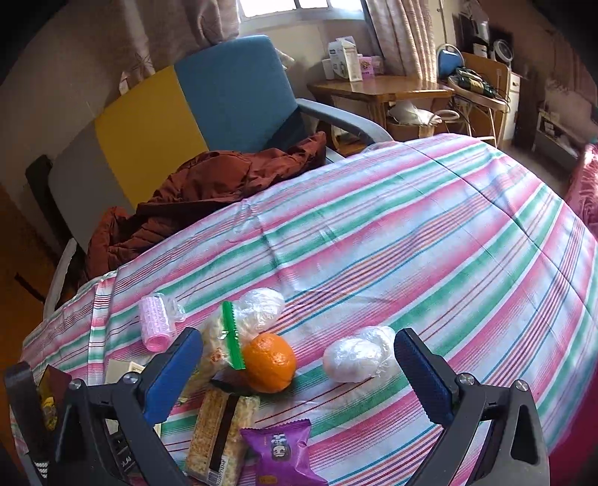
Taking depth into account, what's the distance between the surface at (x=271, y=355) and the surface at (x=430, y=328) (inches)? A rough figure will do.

6

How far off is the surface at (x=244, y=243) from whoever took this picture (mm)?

304

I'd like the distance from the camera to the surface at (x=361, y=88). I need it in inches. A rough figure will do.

27

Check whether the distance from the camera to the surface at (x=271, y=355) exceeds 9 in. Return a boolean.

false

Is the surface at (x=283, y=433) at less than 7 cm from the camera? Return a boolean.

false

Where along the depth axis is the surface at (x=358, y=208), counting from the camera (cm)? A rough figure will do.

30

